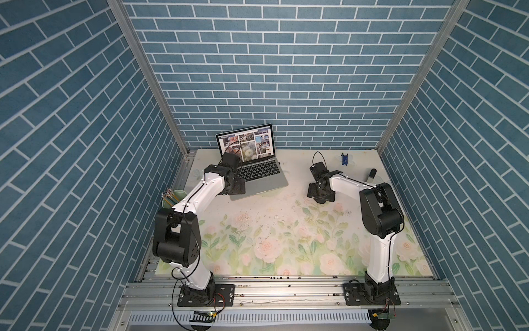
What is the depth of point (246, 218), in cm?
94.9
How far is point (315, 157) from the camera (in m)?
0.88
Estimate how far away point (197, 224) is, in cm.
48.0
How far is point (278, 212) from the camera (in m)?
0.98
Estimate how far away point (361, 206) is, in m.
0.58
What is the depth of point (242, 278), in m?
0.81
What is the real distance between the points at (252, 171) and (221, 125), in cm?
30.6
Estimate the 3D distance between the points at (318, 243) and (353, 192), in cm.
35.1
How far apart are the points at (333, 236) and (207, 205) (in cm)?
59.0
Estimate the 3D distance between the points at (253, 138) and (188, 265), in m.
0.73
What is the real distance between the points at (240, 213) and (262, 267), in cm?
26.5
